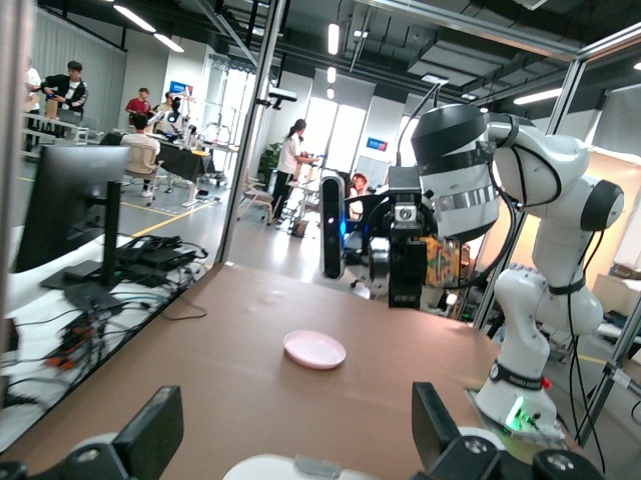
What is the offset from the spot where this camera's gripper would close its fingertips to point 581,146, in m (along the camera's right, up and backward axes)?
(0.451, 0.230, -0.493)

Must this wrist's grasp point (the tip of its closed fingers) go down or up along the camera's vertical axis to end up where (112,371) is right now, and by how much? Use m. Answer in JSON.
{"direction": "down", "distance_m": 0.203}

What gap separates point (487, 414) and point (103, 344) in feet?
3.157

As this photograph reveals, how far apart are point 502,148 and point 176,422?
2.121 ft

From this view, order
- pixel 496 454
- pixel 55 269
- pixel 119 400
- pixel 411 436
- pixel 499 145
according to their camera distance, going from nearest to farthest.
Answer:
pixel 496 454 < pixel 499 145 < pixel 119 400 < pixel 411 436 < pixel 55 269

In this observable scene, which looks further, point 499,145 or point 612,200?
point 612,200

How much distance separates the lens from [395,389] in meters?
1.042

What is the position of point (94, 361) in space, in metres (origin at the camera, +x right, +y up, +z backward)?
(-0.477, -0.245, -0.802)

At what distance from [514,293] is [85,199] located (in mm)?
1152

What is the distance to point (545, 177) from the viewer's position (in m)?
0.637

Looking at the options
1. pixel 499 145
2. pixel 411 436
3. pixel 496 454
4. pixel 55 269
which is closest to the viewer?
pixel 496 454

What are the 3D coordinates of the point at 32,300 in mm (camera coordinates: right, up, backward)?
(-733, -142, -969)

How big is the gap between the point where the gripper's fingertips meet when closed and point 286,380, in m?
0.827

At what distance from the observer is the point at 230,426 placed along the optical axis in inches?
29.58

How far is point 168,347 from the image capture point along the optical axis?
3.066ft

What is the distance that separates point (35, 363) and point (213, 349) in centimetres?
36.7

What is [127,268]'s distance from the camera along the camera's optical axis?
1.215 m

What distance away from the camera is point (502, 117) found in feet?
1.939

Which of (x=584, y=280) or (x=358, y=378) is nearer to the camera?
(x=584, y=280)

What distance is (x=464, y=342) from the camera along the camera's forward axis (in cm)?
152.0

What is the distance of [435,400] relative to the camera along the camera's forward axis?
0.434 ft

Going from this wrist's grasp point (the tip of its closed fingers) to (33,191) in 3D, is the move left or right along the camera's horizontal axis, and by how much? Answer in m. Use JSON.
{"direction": "left", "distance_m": 0.609}

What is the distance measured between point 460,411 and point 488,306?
801mm

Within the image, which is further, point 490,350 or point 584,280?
point 490,350

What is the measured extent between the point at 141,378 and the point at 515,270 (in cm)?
94.3

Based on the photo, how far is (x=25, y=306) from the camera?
934 millimetres

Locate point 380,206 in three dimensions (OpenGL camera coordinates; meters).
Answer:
(0.056, 0.038, -0.386)
